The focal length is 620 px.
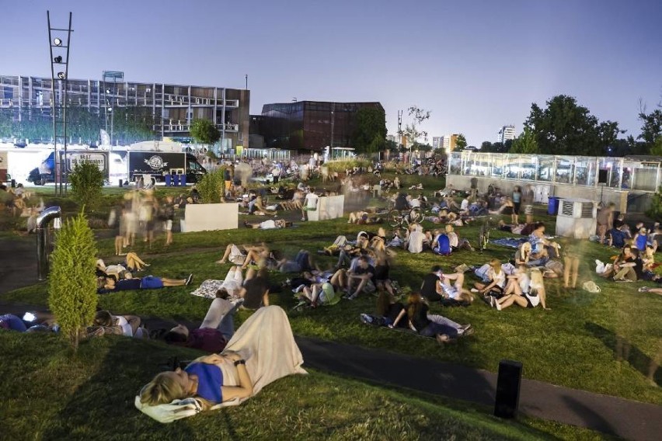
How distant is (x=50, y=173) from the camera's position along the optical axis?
1492 inches

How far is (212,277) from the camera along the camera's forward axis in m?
14.7

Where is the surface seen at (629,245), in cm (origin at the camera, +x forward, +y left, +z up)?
(1541, -737, -62)

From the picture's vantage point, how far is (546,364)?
950 centimetres

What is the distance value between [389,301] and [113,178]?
3159 centimetres

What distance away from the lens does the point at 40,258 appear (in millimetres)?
14539

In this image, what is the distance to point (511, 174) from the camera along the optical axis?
36.0 m

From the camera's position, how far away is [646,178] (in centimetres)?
2783

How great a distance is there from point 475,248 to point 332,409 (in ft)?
44.4

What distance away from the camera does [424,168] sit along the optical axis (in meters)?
48.9

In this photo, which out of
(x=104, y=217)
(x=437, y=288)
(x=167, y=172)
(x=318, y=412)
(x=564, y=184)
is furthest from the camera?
(x=167, y=172)

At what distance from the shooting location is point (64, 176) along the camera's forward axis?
35.7m

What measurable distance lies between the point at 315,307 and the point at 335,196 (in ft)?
46.9

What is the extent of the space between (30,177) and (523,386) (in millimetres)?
35751

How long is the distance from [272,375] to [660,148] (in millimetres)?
30159

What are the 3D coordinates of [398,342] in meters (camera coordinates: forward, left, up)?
(10.35, -1.13, -2.02)

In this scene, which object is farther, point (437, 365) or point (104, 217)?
point (104, 217)

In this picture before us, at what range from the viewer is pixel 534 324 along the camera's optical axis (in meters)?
11.3

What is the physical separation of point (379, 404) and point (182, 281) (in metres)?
8.30

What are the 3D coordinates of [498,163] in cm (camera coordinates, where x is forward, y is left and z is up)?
(3691, -990, 338)

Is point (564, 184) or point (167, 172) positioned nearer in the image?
point (564, 184)

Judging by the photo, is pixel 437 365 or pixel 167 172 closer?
pixel 437 365

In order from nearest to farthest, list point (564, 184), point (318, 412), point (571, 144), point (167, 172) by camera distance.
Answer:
point (318, 412) → point (564, 184) → point (167, 172) → point (571, 144)
